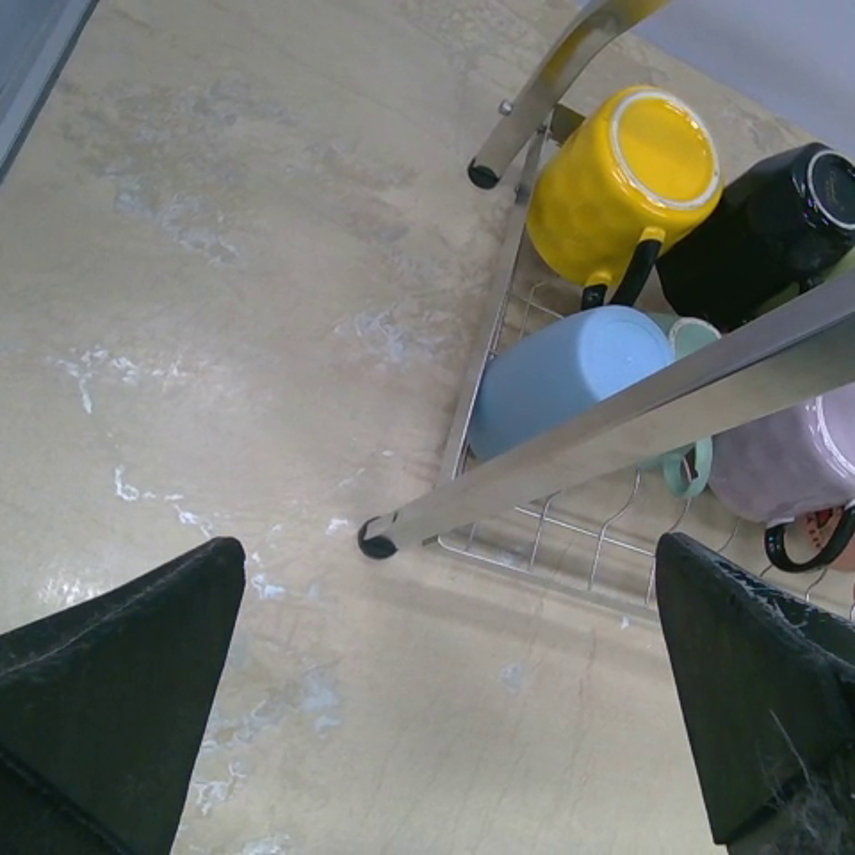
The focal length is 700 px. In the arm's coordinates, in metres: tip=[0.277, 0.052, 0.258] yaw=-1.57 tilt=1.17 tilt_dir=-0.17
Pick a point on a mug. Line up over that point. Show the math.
Mug: pixel (629, 186)
Where the gripper would land: (293, 610)
Gap right in the image ≈ 0.133 m
Gap up in the image ≈ 0.205 m
Image right, in the arm's axes = (cos(yaw), sin(yaw)) = (cos(-1.57), sin(-1.57)) = (0.001, -1.000)
Image up, in the arm's axes = (-sin(yaw), cos(yaw)) = (1.000, 0.001)
Move = gap right × image right + gap up × image up = 0.133 × (0.001, -1.000) + 0.205 × (1.000, 0.001) = (0.205, -0.133) m
Goal = tip + move = (0.277, 0.052) + (0.205, -0.133) = (0.482, -0.081) m
Length of the move = √(0.205² + (-0.133)²) = 0.244 m
Lined up to begin with (within 0.02 m)? 0.244 ≥ 0.02, so no
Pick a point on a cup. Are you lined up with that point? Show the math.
Cup: pixel (836, 449)
Where the gripper would land: (293, 610)
Gap right in the image ≈ 0.254 m
Gap up in the image ≈ 0.079 m
Image right, in the arm's axes = (cos(yaw), sin(yaw)) = (cos(-1.57), sin(-1.57)) = (0.001, -1.000)
Image up, in the arm's axes = (-sin(yaw), cos(yaw)) = (1.000, 0.001)
Move = gap right × image right + gap up × image up = 0.254 × (0.001, -1.000) + 0.079 × (1.000, 0.001) = (0.079, -0.254) m
Goal = tip + move = (0.277, 0.052) + (0.079, -0.254) = (0.356, -0.202) m
Length of the move = √(0.079² + (-0.254)²) = 0.266 m
Lined up (within 0.02 m)? 0.266 ≥ 0.02, so no
